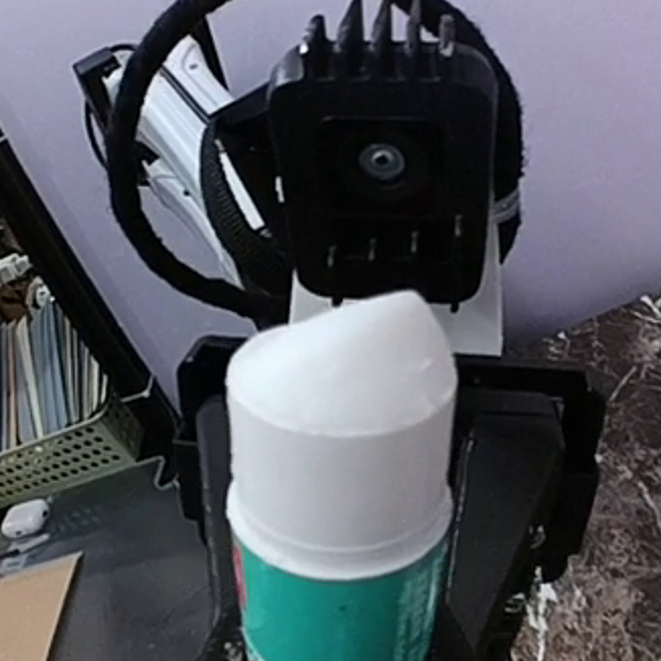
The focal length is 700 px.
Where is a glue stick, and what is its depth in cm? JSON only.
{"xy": [339, 394], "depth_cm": 5.5}
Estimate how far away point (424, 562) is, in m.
0.06
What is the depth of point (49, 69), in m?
0.55
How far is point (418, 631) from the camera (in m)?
0.07
